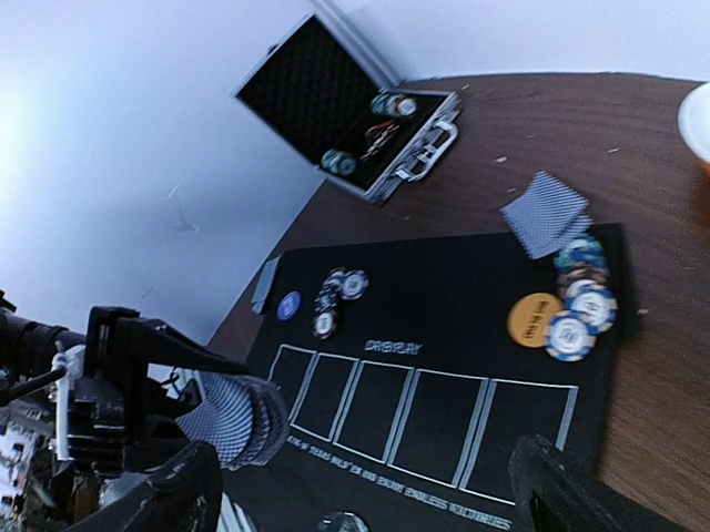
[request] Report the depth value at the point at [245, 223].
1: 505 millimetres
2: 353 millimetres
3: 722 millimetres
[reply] 3
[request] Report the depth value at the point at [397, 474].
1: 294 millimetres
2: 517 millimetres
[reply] 1
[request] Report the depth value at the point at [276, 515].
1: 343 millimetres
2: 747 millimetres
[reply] 1
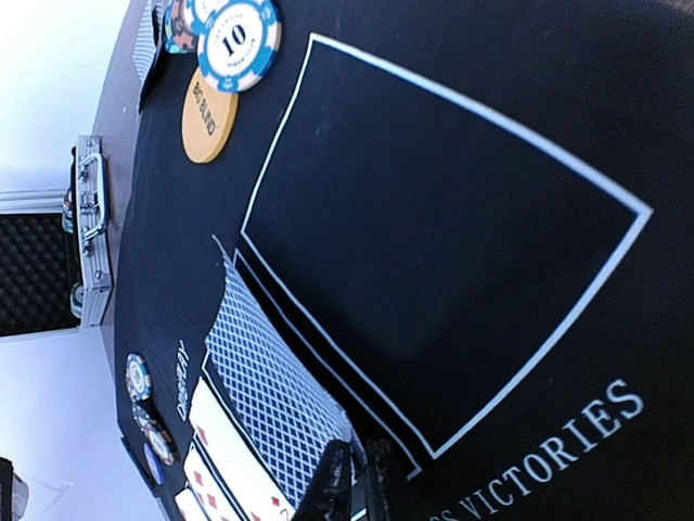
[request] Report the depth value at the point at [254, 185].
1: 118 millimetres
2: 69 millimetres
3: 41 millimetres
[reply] 1
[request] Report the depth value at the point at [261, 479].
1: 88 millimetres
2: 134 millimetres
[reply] 2
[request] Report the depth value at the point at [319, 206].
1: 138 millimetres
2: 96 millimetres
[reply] 2
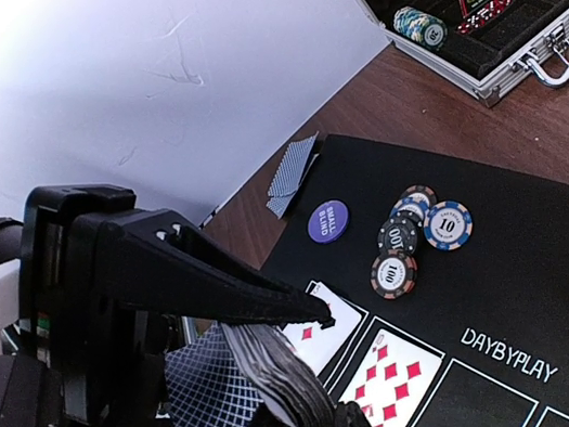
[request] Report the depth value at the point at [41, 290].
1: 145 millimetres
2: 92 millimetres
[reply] 2
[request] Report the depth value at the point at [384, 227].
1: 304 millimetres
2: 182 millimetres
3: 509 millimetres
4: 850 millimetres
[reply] 1
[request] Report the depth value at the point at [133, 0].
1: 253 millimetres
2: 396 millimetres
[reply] 2
